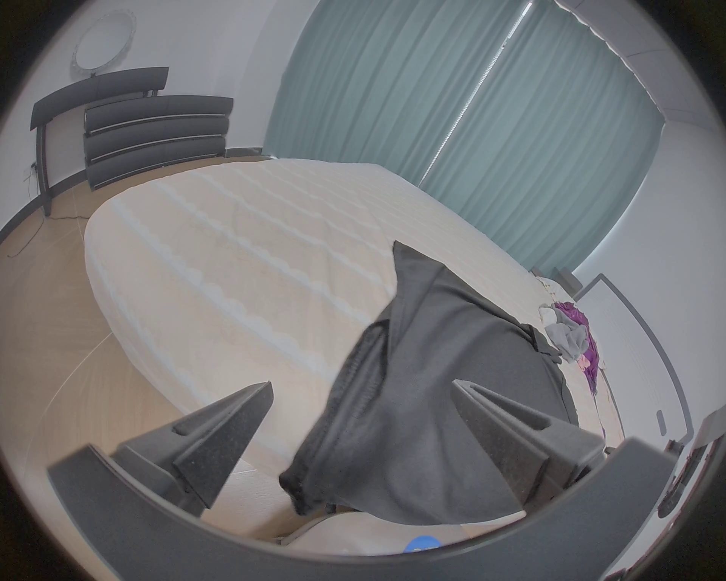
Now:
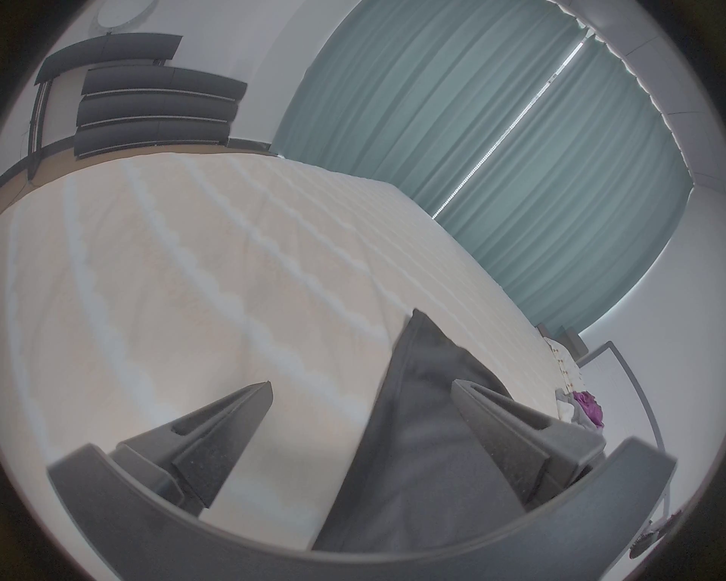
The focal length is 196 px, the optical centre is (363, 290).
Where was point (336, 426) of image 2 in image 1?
[364, 246]
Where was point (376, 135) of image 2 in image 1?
[356, 124]
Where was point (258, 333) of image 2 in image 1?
[329, 222]
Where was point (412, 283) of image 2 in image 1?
[395, 216]
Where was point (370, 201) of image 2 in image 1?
[362, 178]
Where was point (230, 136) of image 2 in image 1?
[227, 147]
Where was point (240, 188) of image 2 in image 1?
[292, 177]
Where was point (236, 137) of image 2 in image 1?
[231, 147]
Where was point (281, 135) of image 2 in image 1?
[270, 138]
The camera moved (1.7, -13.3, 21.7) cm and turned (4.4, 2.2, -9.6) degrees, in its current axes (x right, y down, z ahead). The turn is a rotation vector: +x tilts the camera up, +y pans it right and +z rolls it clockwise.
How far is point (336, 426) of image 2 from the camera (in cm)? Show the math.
Match in image 1: (364, 246)
Lens distortion: too large to triangulate
Depth by eye ≈ 10.7 cm
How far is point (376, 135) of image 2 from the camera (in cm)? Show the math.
Match in image 1: (356, 124)
Lens distortion: too large to triangulate
Depth by eye ≈ 120.3 cm
